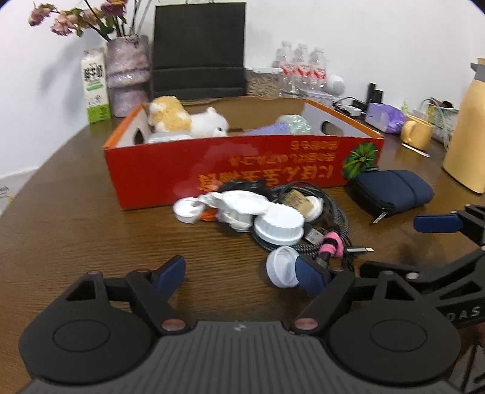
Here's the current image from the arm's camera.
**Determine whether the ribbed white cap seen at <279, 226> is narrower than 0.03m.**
nope

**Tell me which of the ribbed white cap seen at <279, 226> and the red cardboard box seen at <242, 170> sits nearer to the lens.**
ribbed white cap

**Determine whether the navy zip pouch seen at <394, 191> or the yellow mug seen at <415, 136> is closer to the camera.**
navy zip pouch

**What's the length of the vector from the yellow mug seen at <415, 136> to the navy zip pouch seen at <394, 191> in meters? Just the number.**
0.416

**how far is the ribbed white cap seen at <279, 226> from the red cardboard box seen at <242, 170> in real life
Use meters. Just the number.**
0.078

